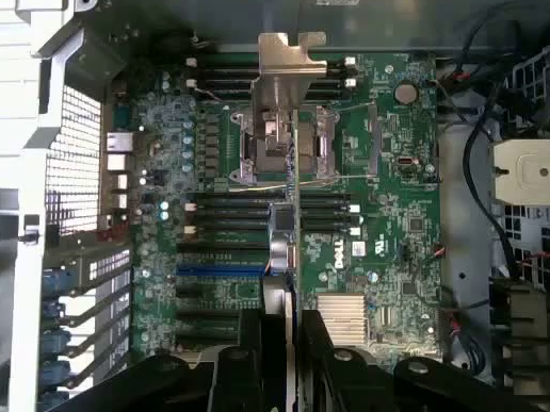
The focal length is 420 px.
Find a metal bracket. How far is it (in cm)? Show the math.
Location: (543, 171)
Edges: (540, 139), (540, 204)
Apparent span = 204 - 139 = 65 px
Actual span ≈ 4.7 cm
Depth = focal length * actual span / apparent span = 420 * 4.7 / 65 = 30.4 cm
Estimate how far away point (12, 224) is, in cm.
40.2
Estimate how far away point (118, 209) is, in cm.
38.7
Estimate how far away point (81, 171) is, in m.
0.331
